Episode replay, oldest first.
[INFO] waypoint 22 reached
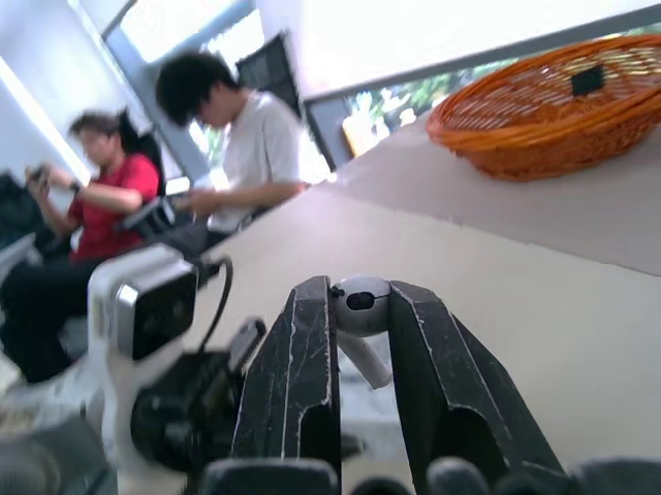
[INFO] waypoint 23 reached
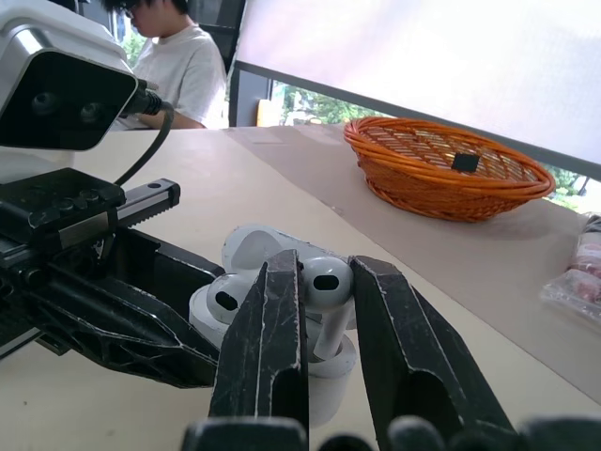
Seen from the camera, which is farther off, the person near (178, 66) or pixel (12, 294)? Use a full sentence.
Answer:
Between the person near (178, 66) and pixel (12, 294), the object deeper in the scene is the person near (178, 66).
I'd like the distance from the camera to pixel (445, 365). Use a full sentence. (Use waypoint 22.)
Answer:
Pixel (445, 365) sits 6.4 cm from the camera.
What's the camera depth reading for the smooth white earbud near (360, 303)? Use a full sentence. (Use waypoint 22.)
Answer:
Seen from the camera, the smooth white earbud near (360, 303) lies at a depth of 9.2 cm.
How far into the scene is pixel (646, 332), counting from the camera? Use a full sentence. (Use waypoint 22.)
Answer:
Along the camera's viewing axis, pixel (646, 332) is 22.7 cm out.
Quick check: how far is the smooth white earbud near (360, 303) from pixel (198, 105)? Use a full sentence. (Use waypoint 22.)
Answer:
The estimated distance from pixel (198, 105) to the smooth white earbud near (360, 303) is 122.6 cm.
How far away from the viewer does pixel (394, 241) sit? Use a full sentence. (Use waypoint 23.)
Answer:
Pixel (394, 241) lies at roughly 37.0 cm from the camera.
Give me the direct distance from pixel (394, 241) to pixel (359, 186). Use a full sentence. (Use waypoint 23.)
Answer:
Measured point to point, pixel (394, 241) and pixel (359, 186) are 13.7 cm apart.
